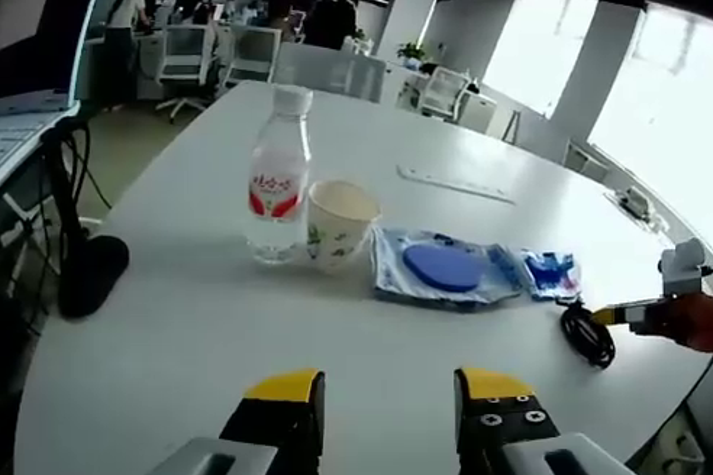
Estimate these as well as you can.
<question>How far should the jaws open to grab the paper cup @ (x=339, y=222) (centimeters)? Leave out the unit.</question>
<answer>6.2</answer>
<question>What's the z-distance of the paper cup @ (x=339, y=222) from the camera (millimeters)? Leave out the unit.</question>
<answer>269</answer>
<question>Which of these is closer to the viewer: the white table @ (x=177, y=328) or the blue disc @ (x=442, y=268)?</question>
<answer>white table</answer>
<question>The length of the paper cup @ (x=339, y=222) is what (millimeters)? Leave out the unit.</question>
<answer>86</answer>
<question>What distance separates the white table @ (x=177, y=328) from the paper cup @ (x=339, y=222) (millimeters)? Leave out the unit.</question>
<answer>174</answer>
